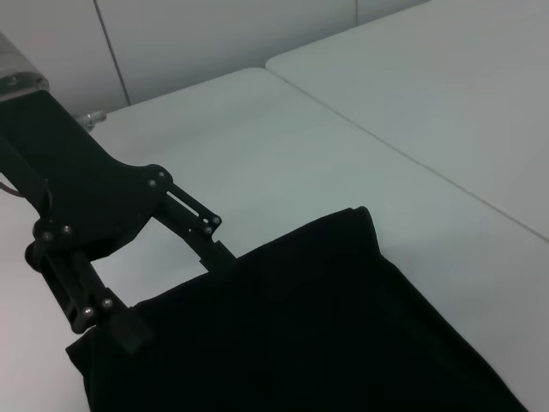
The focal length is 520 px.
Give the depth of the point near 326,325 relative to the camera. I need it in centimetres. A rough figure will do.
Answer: 36
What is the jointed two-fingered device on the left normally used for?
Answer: It is normally used for grasping and holding objects.
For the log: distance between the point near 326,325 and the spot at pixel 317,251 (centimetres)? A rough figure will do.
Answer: 7
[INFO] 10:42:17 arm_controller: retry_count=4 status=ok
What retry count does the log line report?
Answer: The log line reports a retry count of 4.
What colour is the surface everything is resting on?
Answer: Pale white
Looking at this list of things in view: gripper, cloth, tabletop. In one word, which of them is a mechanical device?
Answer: Gripper
